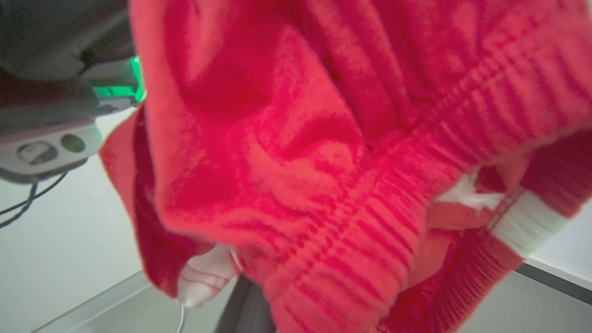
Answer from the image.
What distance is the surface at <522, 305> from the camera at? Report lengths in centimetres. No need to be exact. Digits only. 48
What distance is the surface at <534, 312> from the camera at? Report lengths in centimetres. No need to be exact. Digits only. 46
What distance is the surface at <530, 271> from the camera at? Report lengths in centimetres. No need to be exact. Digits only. 54
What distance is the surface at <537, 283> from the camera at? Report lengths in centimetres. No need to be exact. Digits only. 51
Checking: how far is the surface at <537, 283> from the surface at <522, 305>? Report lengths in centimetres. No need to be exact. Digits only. 9
